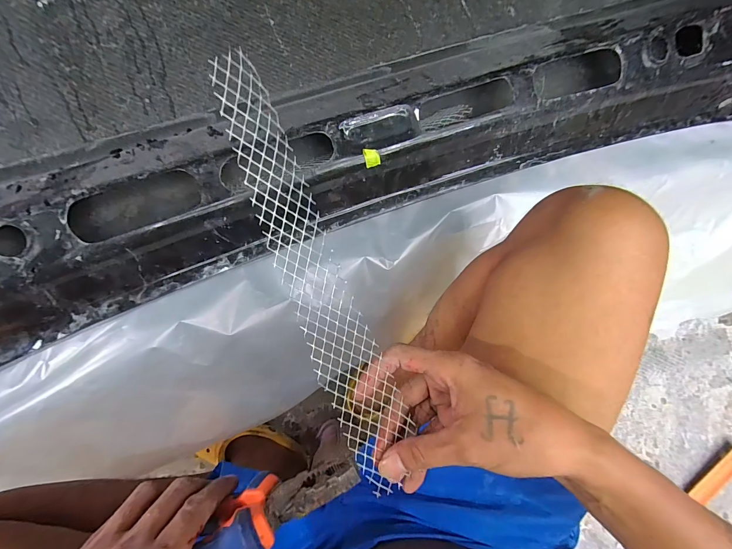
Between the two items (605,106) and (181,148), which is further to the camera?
(605,106)

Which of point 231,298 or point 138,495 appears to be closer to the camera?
point 138,495

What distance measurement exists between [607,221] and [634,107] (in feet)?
1.120

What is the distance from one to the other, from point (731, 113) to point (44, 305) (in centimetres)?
95.0

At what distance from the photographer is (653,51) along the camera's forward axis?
43.1 cm

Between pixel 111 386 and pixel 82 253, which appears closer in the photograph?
pixel 82 253

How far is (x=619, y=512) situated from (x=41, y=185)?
1.889 ft

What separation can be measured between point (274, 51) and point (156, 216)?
10.40 inches

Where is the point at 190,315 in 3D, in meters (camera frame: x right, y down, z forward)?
(-0.213, 0.050, 0.401)

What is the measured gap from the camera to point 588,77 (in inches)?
18.77

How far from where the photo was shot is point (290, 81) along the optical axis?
43.2 cm

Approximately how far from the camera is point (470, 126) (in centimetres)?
40.9

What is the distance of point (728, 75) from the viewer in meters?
0.461

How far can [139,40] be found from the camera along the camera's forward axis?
16.65 inches

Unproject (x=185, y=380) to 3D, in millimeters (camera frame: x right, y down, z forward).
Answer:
(-239, 140, 435)

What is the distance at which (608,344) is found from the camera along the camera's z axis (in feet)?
0.858

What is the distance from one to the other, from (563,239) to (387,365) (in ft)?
0.573

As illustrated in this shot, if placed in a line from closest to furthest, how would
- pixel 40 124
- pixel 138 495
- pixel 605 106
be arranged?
1. pixel 138 495
2. pixel 40 124
3. pixel 605 106

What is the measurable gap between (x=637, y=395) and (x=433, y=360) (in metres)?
0.725

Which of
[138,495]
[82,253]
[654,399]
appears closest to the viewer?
[138,495]

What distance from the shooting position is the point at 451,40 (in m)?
0.459

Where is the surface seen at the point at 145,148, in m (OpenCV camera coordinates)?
(-0.253, -0.145, 0.377)

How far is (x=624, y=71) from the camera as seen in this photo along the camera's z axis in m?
0.429
